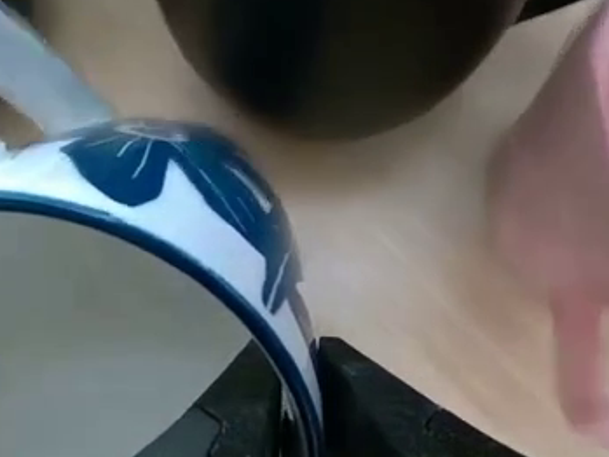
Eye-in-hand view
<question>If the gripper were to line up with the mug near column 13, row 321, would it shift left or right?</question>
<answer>Confirmed: left.</answer>
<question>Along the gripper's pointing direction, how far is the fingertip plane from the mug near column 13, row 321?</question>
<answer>That'd be 0.01 m.</answer>
